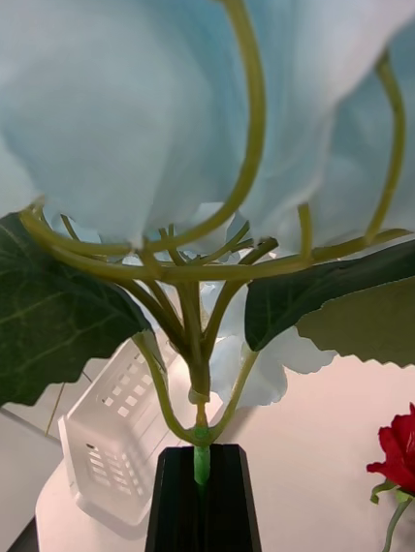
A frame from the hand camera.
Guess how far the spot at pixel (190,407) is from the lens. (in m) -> The depth is 0.631 metres.
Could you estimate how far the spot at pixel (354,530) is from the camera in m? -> About 0.356 metres.
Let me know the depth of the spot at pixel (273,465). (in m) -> Approximately 0.462 metres.
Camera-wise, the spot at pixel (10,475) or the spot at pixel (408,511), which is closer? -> Closer: the spot at pixel (408,511)
